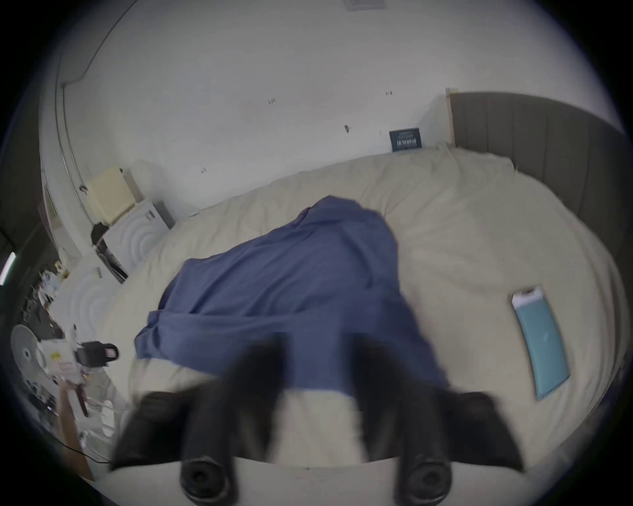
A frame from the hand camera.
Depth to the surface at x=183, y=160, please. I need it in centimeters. Approx. 103.2 centimeters
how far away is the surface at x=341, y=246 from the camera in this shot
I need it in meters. Approx. 0.360 meters
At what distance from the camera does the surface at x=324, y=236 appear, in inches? Approx. 15.6 inches
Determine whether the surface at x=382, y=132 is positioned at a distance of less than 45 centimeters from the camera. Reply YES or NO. NO
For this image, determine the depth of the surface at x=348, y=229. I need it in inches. Approx. 14.7 inches
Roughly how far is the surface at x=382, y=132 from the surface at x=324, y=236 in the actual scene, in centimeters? Approx. 83.4 centimeters
